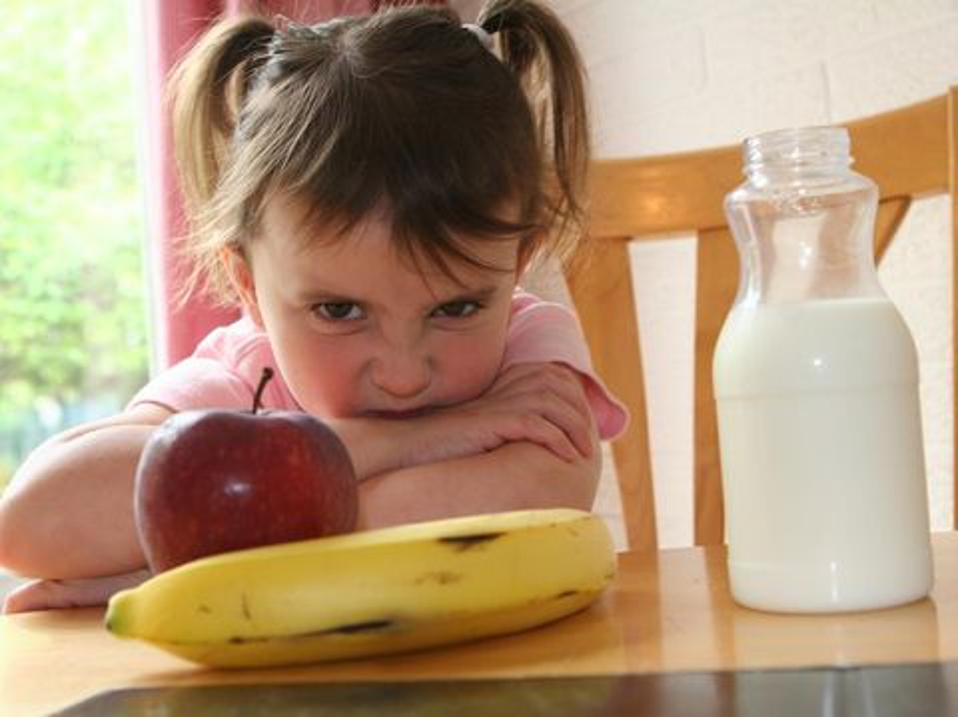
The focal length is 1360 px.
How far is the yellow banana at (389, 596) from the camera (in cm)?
51.9
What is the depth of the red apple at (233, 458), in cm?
58.2
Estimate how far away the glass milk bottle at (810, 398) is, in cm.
57.3
